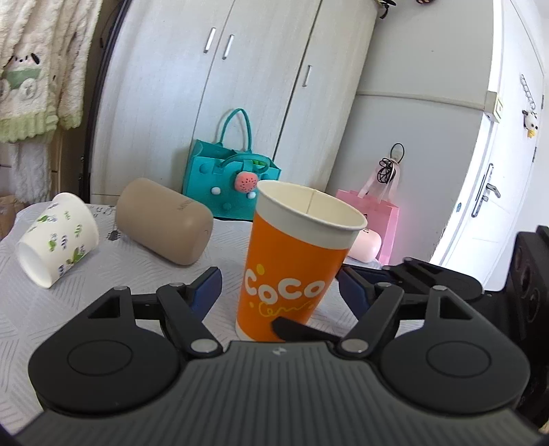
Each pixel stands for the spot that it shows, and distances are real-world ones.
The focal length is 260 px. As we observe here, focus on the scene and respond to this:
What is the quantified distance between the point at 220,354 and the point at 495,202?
1.23 meters

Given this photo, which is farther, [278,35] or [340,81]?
[340,81]

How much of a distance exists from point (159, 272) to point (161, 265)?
0.042 ft

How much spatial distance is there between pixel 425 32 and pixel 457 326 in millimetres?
1263

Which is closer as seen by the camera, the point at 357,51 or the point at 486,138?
the point at 486,138

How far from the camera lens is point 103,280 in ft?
0.67

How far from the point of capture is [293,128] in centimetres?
103.6

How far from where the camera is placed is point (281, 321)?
15.5 cm

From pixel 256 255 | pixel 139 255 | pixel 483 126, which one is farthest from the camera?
pixel 483 126

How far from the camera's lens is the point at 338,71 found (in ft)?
3.38

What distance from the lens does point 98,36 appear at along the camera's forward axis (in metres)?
0.66

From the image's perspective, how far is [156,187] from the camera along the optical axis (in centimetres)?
27.0

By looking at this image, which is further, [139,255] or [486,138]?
[486,138]

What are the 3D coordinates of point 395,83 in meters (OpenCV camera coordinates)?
(0.531, -0.578, 0.961)

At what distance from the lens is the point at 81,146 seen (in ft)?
2.69

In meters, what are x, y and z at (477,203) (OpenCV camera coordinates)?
(0.761, -0.031, 0.758)

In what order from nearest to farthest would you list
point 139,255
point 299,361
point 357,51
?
point 299,361 → point 139,255 → point 357,51

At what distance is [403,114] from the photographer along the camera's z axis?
36.32 inches

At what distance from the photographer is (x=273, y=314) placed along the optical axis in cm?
17.9

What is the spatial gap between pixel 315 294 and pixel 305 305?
0.040 feet

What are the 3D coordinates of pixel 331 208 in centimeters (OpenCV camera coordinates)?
(4.2, -0.3, 19.6)

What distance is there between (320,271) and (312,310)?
0.150ft

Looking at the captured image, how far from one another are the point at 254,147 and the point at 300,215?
88.1 centimetres
